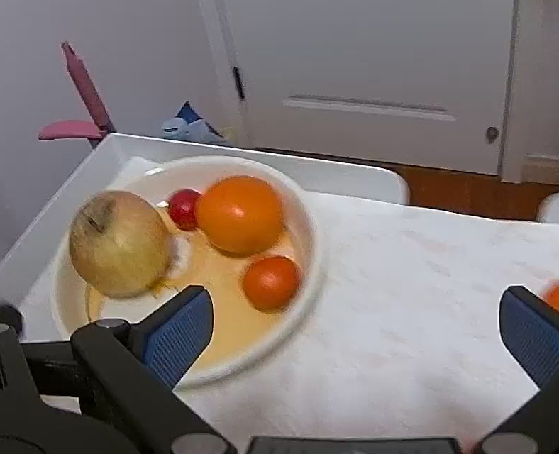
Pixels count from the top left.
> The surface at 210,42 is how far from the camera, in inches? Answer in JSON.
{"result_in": 55.3}
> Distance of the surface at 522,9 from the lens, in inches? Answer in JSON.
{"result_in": 39.9}
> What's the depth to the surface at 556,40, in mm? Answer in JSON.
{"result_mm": 1036}
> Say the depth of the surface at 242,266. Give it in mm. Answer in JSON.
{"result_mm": 378}
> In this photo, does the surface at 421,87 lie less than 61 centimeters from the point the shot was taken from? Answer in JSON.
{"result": false}
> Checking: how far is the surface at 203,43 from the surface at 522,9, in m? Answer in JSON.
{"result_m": 0.840}
